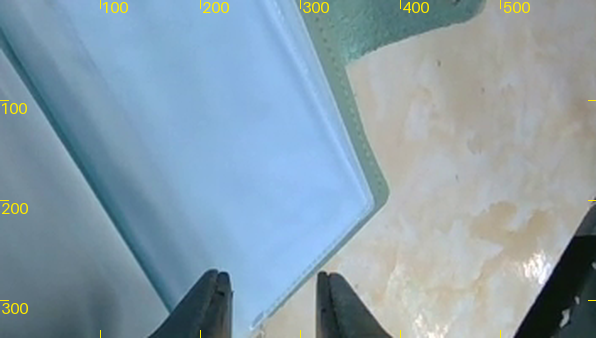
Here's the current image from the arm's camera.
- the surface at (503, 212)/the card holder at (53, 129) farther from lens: The surface at (503, 212)
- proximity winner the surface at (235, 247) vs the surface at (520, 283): The surface at (235, 247)
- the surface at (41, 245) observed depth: 5.4 inches
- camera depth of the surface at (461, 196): 10.0 inches
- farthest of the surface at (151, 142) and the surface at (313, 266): The surface at (313, 266)
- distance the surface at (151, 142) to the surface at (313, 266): 2.2 inches
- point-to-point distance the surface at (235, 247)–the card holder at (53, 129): 2.1 inches
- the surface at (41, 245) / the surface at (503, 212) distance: 7.2 inches
